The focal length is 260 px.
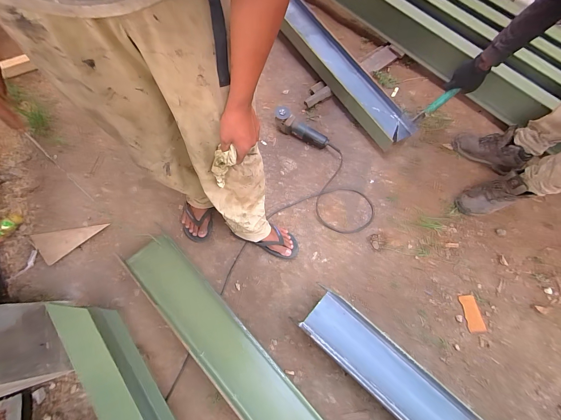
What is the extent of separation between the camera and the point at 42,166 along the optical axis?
3.580 ft

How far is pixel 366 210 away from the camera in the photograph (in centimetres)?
108.0

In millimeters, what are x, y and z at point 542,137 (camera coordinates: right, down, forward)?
(980, -273, 988)

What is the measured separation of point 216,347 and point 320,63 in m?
1.318

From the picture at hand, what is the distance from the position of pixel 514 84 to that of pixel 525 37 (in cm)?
57.9

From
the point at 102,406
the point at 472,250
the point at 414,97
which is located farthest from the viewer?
the point at 414,97

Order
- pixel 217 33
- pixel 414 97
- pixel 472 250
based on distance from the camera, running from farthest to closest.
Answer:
pixel 414 97 → pixel 472 250 → pixel 217 33

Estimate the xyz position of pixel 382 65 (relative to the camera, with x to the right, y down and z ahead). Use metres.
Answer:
(0.520, -0.736, 1.346)

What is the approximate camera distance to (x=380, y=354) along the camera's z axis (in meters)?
0.809

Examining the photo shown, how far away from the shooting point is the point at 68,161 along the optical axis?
1.123 metres

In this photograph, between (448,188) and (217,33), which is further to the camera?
(448,188)

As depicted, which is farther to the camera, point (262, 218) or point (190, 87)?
point (262, 218)

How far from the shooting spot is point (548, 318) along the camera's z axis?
3.302ft

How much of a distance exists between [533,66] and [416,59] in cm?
53.0

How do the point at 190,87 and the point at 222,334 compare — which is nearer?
the point at 190,87

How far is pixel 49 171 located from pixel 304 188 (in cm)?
105.2

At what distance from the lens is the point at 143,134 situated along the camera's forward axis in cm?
57.8

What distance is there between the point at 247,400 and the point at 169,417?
8.53 inches

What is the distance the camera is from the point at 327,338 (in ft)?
2.622

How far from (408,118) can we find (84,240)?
139.2 centimetres

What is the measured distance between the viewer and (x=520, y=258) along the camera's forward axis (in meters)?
1.110

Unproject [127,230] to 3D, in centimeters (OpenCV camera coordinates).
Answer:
(-56.7, 7.7, 97.7)

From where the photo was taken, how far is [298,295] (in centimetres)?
94.9
